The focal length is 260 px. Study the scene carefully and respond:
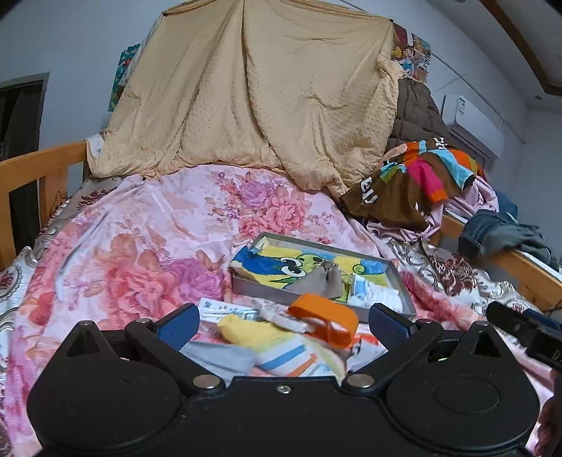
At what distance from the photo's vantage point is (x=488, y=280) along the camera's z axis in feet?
1.613

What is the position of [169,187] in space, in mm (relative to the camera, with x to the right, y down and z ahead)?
(-340, -163, 716)

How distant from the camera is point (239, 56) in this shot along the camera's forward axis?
0.952 m

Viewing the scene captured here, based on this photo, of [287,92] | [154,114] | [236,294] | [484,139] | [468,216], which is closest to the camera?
[236,294]

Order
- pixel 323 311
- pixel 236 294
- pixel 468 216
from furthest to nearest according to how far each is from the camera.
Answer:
pixel 468 216, pixel 236 294, pixel 323 311

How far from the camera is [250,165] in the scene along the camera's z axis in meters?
0.887

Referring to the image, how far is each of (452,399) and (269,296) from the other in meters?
0.414

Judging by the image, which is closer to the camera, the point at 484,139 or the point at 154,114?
the point at 154,114

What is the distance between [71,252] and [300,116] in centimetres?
105.0

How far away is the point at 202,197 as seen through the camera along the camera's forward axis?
731 mm

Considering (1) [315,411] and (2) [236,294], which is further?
(2) [236,294]

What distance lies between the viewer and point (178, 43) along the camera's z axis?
34.94 inches

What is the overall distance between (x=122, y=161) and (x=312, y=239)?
61.4 cm

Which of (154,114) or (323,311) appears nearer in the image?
(323,311)

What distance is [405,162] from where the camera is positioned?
32.12 inches

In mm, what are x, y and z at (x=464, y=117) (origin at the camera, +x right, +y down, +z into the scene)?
(1267, -881, 1371)

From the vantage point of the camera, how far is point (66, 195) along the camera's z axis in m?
0.489

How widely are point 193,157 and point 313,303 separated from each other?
0.686 m

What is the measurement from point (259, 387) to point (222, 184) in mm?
790

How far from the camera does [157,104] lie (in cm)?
88.9

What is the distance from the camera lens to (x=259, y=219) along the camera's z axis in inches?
30.36

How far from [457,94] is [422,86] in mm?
768

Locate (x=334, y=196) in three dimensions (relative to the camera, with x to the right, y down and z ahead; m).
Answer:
(0.179, -0.163, 0.914)
